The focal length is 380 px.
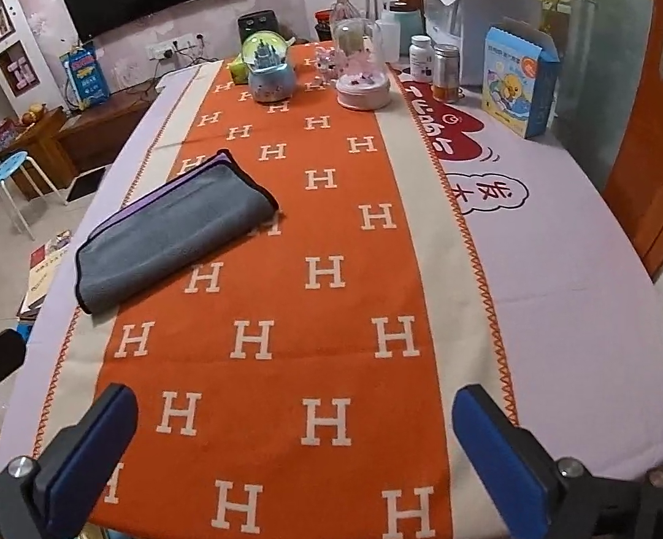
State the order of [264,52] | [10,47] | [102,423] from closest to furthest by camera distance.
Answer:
1. [102,423]
2. [264,52]
3. [10,47]

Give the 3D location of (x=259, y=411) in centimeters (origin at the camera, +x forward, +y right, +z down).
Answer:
(33.5, -6.7, 13.5)

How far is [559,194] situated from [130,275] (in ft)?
2.03

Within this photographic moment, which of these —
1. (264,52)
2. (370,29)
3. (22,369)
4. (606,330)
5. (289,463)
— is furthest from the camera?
(264,52)

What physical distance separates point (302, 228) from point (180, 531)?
0.38 meters

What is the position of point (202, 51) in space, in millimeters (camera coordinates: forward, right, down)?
(2014, -792, -1413)

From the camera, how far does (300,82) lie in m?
0.79

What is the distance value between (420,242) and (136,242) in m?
0.39

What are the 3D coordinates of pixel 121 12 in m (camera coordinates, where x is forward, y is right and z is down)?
(1.650, -1.249, -1.621)

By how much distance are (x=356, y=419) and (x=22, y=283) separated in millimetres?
2130

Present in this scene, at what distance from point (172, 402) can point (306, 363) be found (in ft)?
0.48

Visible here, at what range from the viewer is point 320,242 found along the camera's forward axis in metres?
0.46

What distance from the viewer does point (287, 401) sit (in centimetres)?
33.9

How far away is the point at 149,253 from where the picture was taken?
46.7cm

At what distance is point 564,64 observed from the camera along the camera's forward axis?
26.20 inches

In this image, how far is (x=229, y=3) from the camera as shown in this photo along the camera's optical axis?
1803 mm

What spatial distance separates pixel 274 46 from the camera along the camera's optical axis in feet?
2.18

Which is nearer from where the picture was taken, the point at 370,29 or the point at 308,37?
the point at 370,29

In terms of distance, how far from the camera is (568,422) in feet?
0.95

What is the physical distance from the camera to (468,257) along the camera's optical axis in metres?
0.43

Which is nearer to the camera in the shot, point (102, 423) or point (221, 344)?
point (102, 423)

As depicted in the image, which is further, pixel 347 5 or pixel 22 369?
pixel 347 5

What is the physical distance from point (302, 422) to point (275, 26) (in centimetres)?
212.4
